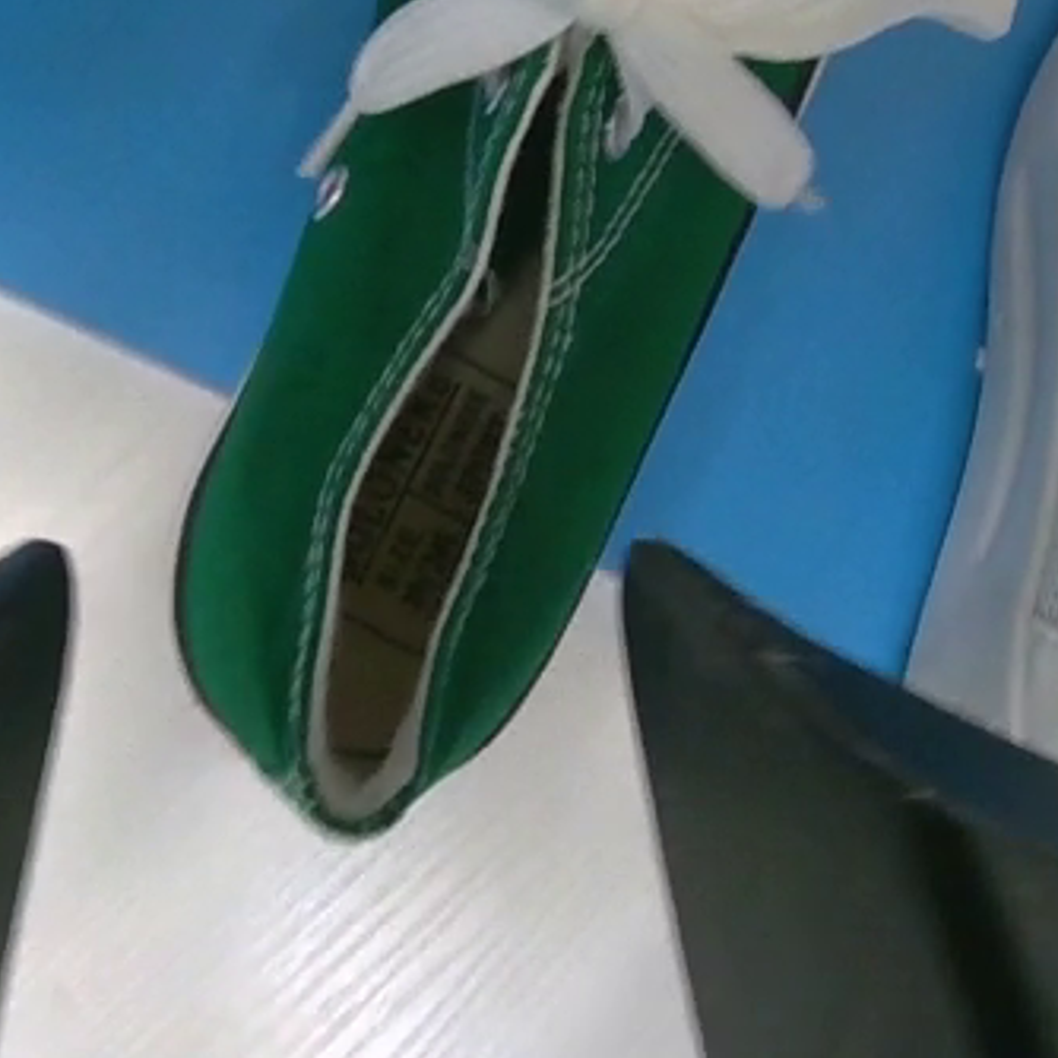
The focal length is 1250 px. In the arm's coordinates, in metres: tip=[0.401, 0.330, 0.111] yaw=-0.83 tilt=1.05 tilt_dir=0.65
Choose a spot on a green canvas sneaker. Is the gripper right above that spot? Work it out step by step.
Green canvas sneaker: pixel (422, 590)
Going straight down, the gripper lands at: (327, 576)
Error right in the picture ≈ 0.014 m
Error up in the picture ≈ -0.002 m
Picture right, in the arm's axes = (cos(yaw), sin(yaw)) = (cos(-0.83), sin(-0.83)) = (0.675, -0.738)
Picture up, in the arm's axes = (-sin(yaw), cos(yaw)) = (0.738, 0.675)
Move = error right × picture right + error up × picture up = 0.014 × (0.675, -0.738) + (-0.002) × (0.738, 0.675) = (0.008, -0.012) m
Goal = tip + move = (0.401, 0.330) + (0.008, -0.012) = (0.409, 0.318) m
Distance to move = √(0.008² + (-0.012)²) = 0.014 m
Lined up (within 0.02 m)? 0.014 < 0.02, so yes
